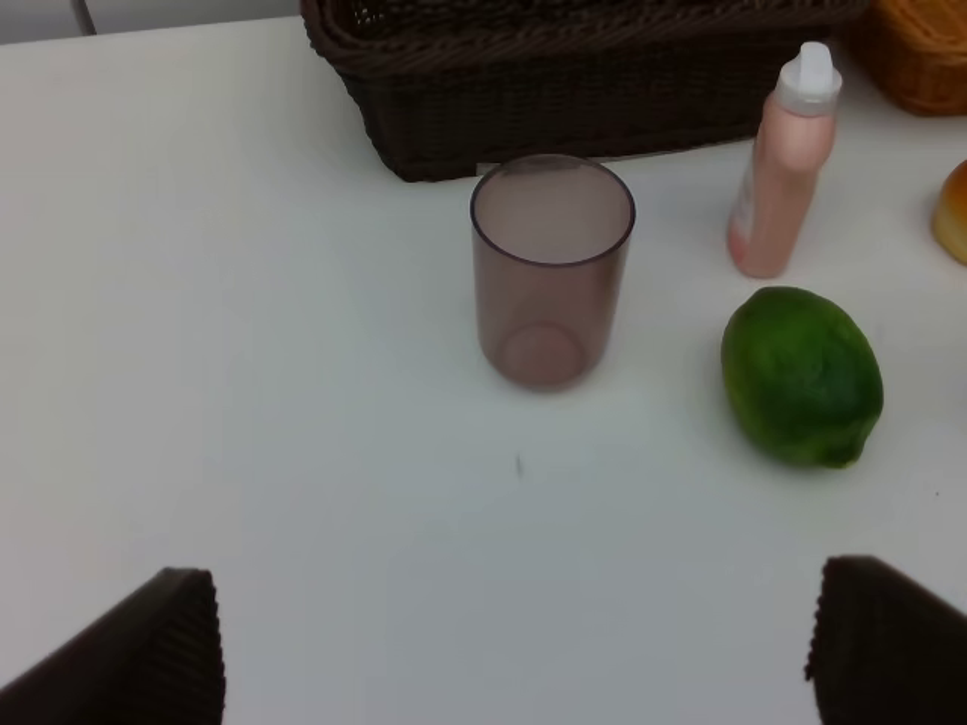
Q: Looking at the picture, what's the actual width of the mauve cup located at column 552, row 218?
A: 66 mm
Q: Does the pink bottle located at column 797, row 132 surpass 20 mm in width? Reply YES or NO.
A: YES
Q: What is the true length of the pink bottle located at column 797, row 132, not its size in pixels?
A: 126 mm
